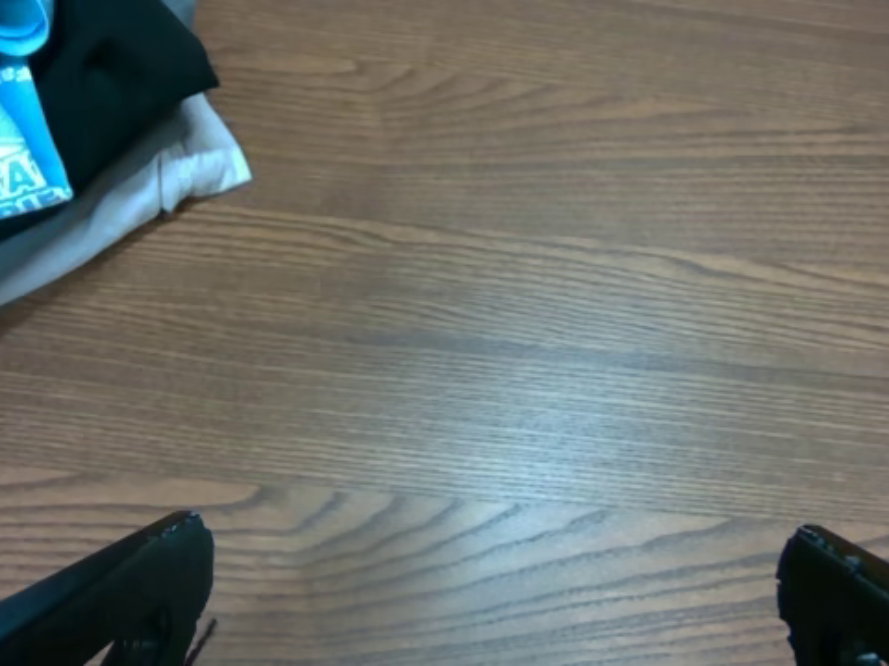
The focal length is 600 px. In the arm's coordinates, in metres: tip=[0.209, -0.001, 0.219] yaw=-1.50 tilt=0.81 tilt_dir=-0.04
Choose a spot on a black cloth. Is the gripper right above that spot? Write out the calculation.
Black cloth: at (121, 63)
Going straight down, the gripper lands at: (444, 552)
Error right in the image ≈ -0.156 m
Error up in the image ≈ 0.203 m
Image right, in the arm's axes = (cos(yaw), sin(yaw)) = (cos(-1.50), sin(-1.50)) = (0.071, -0.997)
Image up, in the arm's axes = (-sin(yaw), cos(yaw)) = (0.997, 0.071)
Move = error right * image right + error up * image up = -0.156 * (0.071, -0.997) + 0.203 * (0.997, 0.071) = (0.191, 0.170) m
Target = tip + move = (0.209, -0.001) + (0.191, 0.170) = (0.400, 0.169) m
Distance to move = sqrt(0.191^2 + 0.170^2) = 0.256 m
Lined up (within 0.02 m)? 0.256 >= 0.02, so no
